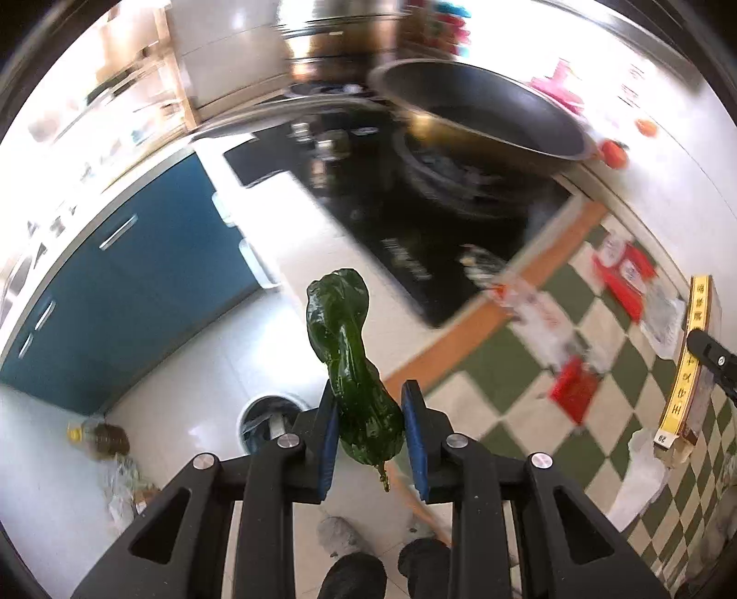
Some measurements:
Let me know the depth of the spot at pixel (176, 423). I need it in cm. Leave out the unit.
95.3
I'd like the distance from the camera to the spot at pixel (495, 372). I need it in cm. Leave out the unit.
27.7
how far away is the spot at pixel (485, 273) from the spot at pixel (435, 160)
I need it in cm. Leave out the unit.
17.0
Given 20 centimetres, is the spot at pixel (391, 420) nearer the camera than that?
yes
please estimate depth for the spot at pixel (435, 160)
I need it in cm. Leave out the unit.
33.8
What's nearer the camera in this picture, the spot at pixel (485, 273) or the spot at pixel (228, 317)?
spot at pixel (485, 273)
